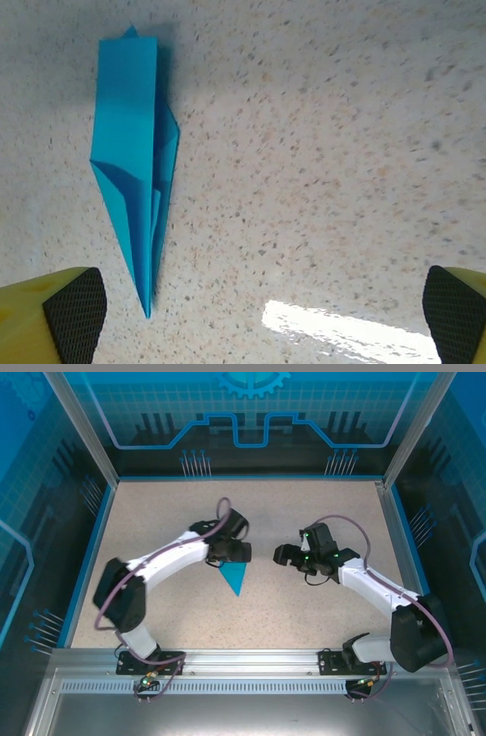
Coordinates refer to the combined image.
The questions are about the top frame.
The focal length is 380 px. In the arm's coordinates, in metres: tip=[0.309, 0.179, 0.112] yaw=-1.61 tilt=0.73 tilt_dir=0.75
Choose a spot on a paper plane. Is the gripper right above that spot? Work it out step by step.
Paper plane: at (132, 173)
Spot straight below the gripper: (380, 222)
Gap right in the picture ≈ -0.163 m
Gap up in the picture ≈ 0.022 m
Picture right, in the arm's axes = (cos(yaw), sin(yaw)) = (cos(-1.61), sin(-1.61)) = (-0.039, -0.999)
Picture up, in the arm's axes = (-sin(yaw), cos(yaw)) = (0.999, -0.039)
Move = gap right × picture right + gap up × picture up = -0.163 × (-0.039, -0.999) + 0.022 × (0.999, -0.039) = (0.028, 0.162) m
Target = tip + move = (0.309, 0.179) + (0.028, 0.162) = (0.337, 0.341) m
Length of the move = √(0.028² + 0.162²) = 0.164 m
Lined up (within 0.02 m)? 0.164 ≥ 0.02, so no
